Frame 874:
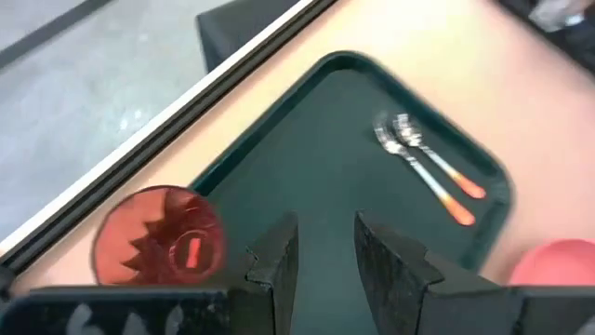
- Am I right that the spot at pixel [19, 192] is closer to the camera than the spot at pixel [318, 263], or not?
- No
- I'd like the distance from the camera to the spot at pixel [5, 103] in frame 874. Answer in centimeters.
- Around 130.0cm
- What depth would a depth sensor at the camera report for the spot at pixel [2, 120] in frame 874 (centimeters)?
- Around 127.4cm
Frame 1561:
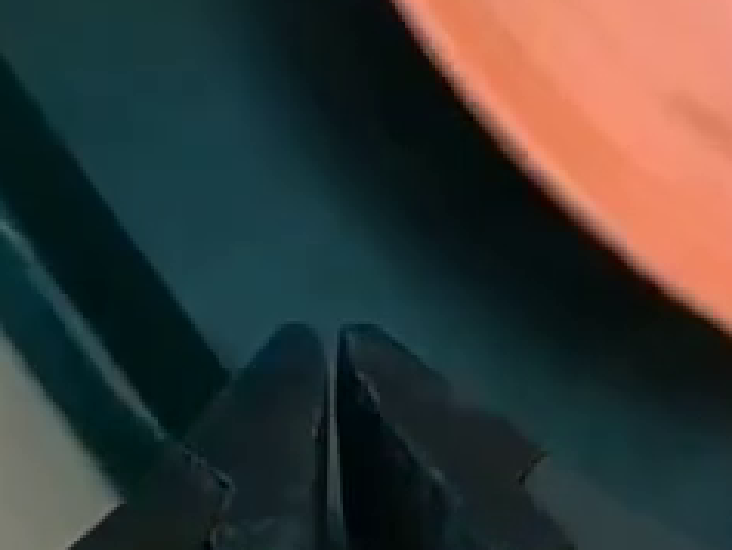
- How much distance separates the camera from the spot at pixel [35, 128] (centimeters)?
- Around 16.3cm
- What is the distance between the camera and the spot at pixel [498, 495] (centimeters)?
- Around 7.0cm
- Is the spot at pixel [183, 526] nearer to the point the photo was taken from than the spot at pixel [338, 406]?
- Yes
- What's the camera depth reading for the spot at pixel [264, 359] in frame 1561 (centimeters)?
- Around 9.4cm
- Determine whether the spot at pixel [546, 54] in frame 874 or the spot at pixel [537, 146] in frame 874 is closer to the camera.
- The spot at pixel [537, 146] in frame 874
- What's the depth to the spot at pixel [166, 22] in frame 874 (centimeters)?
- Around 156.5cm
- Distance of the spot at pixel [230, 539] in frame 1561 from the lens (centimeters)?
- Around 6.2cm
